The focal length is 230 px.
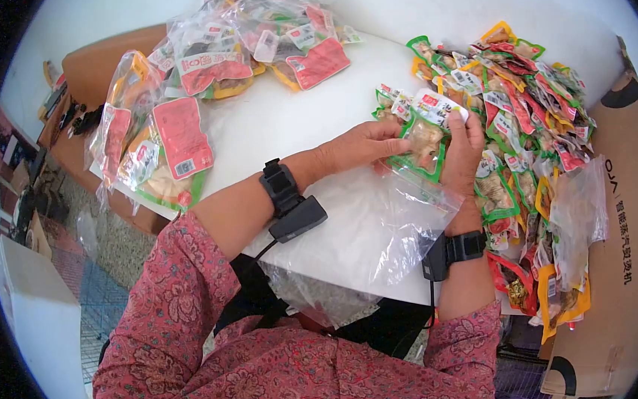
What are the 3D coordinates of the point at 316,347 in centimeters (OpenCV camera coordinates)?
(-0.7, 22.3, 29.6)

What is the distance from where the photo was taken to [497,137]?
32.0cm

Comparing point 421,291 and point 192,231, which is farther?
point 421,291

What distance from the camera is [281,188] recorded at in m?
0.267

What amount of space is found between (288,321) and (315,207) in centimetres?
30.8

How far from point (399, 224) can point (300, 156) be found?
0.156 meters

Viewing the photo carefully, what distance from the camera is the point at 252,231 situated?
263 millimetres

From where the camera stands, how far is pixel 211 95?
0.345 metres

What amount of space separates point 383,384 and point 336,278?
16.9cm

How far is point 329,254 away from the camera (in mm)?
295

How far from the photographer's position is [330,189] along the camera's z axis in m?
0.325

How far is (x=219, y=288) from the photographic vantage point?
0.787 feet

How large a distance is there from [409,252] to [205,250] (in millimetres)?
256

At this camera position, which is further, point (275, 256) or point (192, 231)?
point (275, 256)

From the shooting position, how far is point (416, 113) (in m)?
0.276

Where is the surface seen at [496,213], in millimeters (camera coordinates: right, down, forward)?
(274, 23, 278)

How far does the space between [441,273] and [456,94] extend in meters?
0.327

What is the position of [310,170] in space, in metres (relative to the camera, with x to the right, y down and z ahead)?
(-0.011, -0.035, 0.276)

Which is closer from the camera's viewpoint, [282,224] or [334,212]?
[282,224]

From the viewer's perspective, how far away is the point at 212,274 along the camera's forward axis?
234 millimetres

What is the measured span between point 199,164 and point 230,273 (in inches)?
6.40
